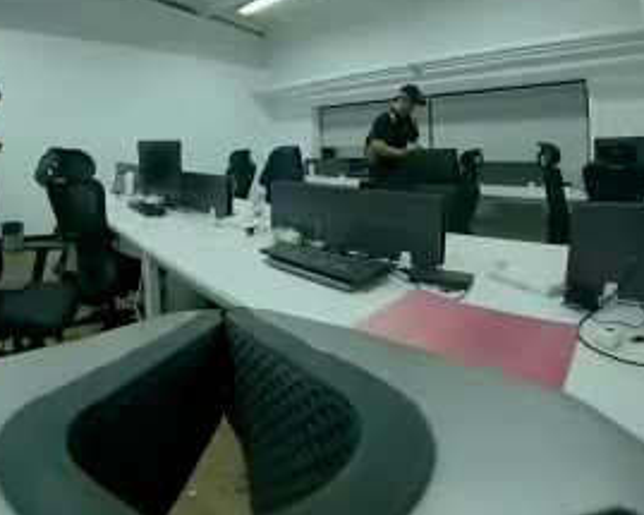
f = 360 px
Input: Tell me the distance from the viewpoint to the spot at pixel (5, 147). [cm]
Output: around 272.6 cm
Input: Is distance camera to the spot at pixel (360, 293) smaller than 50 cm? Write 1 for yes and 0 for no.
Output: 0
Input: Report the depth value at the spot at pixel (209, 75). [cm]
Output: around 454.8 cm
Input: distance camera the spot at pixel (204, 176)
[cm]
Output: around 203.6 cm
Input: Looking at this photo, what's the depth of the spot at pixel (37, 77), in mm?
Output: around 2780 mm
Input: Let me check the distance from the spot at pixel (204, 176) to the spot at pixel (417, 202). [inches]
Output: around 52.2 in
